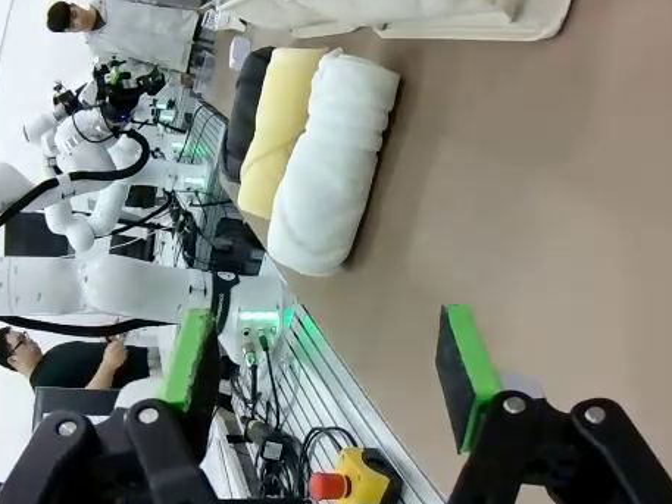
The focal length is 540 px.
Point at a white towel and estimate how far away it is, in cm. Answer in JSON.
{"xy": [321, 202], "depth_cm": 48.4}
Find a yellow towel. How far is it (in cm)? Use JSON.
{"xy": [287, 84], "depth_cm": 63.3}
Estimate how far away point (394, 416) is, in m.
0.405
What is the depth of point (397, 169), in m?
0.481
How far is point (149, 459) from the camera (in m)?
0.086
